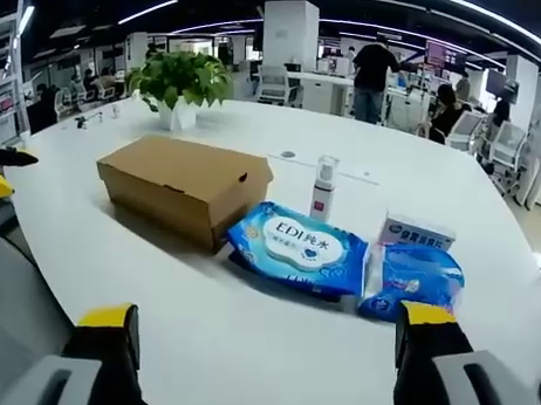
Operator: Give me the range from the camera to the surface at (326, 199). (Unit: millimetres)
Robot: approximately 349 millimetres
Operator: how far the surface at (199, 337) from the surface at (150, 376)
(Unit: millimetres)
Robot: approximately 73 millimetres
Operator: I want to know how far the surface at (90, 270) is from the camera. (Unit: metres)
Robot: approximately 0.285 metres
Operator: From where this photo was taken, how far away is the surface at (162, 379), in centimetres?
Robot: approximately 18.2 centimetres
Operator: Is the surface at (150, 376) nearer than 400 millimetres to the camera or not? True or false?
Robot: true
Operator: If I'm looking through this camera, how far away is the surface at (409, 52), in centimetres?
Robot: approximately 473.0 centimetres
